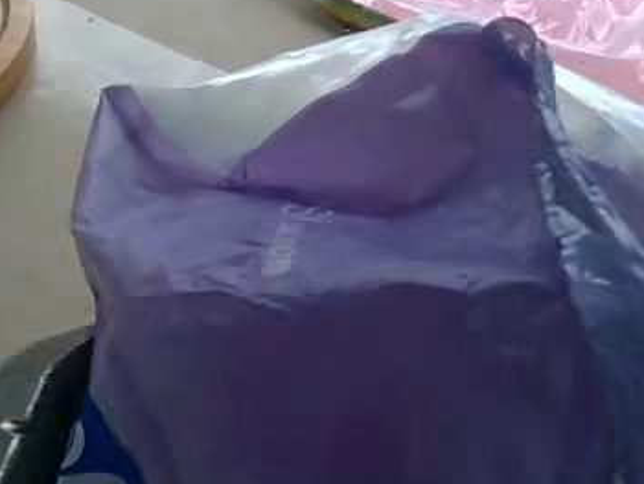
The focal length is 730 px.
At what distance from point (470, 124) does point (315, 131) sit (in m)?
0.018

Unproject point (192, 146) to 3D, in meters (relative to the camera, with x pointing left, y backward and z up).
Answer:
(0.016, -0.088, 0.012)

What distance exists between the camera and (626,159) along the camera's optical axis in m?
0.098

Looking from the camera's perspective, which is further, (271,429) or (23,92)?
(23,92)

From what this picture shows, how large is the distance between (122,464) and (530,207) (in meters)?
0.044

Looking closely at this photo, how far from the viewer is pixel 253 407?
6.3 centimetres

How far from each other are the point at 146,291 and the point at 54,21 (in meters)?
0.220

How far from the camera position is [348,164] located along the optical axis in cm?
8.3

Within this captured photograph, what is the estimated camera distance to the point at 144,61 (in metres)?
0.255

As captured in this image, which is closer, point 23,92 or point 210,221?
point 210,221

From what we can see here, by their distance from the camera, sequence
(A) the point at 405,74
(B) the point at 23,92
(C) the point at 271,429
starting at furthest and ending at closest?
(B) the point at 23,92 → (A) the point at 405,74 → (C) the point at 271,429

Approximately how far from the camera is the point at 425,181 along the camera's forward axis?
0.079m

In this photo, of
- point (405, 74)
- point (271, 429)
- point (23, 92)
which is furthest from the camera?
point (23, 92)

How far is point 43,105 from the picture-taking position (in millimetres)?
231

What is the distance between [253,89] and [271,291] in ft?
0.115

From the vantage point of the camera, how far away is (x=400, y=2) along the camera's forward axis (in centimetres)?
28.7

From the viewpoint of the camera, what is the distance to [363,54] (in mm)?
89

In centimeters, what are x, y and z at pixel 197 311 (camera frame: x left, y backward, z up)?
(1.1, -6.5, -0.6)

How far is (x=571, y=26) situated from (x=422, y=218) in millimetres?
242

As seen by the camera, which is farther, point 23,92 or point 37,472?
point 23,92

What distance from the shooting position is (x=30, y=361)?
75 millimetres

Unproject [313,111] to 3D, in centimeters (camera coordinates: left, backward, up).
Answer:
(0.1, -8.6, 1.5)
